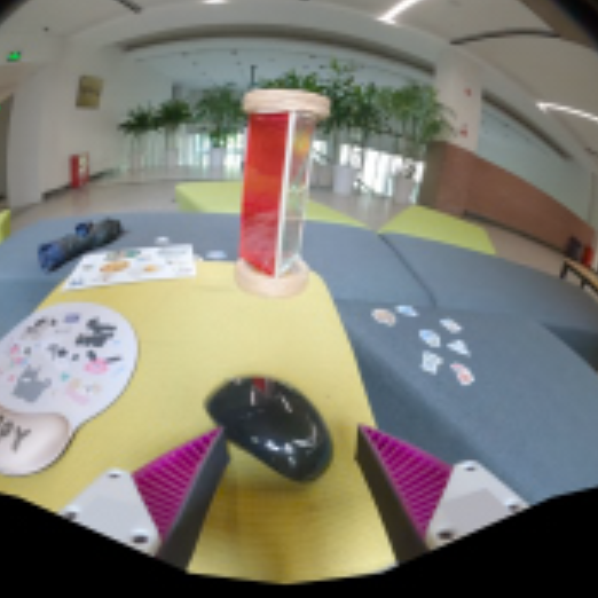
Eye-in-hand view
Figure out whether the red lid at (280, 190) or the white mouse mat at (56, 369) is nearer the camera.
The white mouse mat, by the look of it.
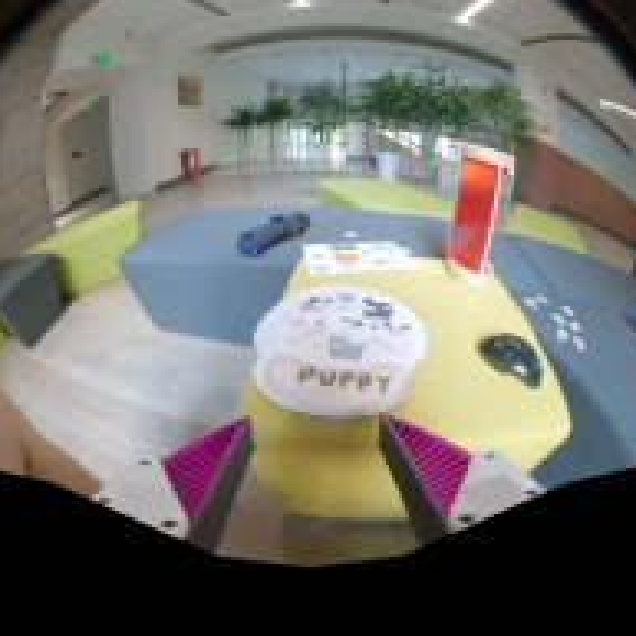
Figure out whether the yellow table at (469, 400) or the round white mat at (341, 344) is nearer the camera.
The yellow table, by the look of it.
